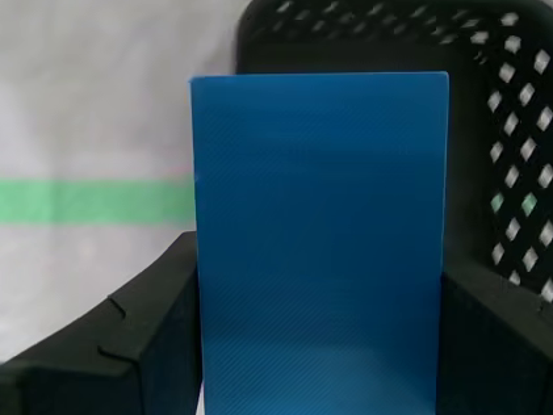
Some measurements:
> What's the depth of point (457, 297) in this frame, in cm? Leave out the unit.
8.0
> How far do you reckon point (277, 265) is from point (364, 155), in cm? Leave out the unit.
2.3
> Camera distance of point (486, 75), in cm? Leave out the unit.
24.9
